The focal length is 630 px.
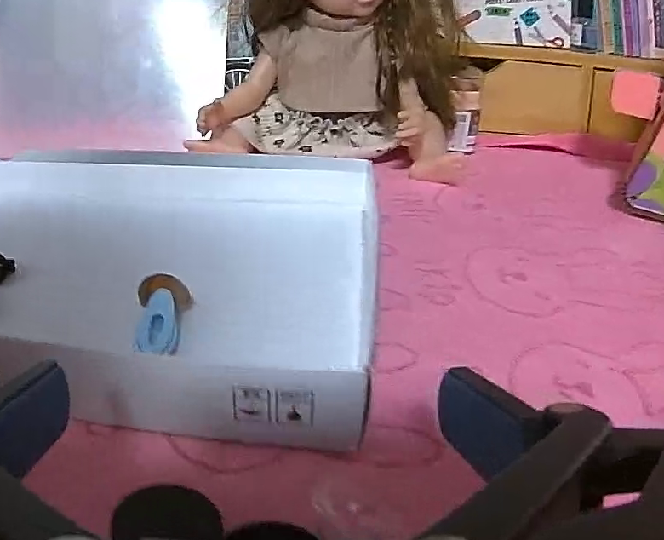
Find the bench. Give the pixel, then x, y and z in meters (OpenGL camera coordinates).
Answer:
[563,287], at (0.127, -0.011, -0.332)

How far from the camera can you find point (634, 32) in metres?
0.555

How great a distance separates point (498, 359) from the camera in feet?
0.892

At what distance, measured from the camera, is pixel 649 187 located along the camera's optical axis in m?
0.415

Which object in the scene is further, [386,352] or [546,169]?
[546,169]

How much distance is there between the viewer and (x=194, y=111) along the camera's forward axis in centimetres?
51.1

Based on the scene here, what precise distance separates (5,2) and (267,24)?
0.821ft

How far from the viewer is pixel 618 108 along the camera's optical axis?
1.444 ft

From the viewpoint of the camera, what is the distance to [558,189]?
476 mm

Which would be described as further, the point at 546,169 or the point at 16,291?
the point at 546,169

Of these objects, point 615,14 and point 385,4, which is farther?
point 615,14

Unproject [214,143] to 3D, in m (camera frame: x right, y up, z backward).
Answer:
(-0.092, 0.100, -0.492)

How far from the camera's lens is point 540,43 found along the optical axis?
55.5 cm

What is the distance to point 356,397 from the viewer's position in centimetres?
20.3

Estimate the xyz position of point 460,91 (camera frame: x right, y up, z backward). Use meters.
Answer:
(0.110, 0.146, -0.508)

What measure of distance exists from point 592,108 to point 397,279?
352mm

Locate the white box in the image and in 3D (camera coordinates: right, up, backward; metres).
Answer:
(293, 398), at (-0.012, -0.042, -0.204)

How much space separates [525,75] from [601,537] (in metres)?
0.562

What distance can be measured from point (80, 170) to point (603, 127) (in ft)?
1.550
